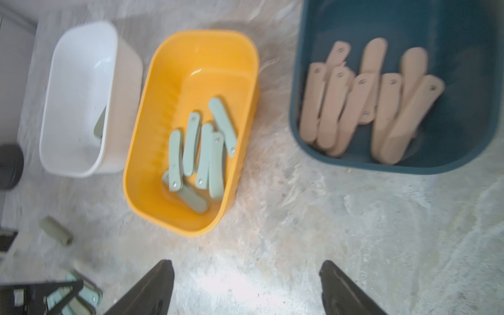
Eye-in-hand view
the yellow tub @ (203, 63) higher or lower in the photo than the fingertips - higher
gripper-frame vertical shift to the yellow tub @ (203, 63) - 9.8 cm up
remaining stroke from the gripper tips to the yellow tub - 26.7 cm
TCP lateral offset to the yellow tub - 7.0 cm to the left
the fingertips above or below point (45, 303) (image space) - above
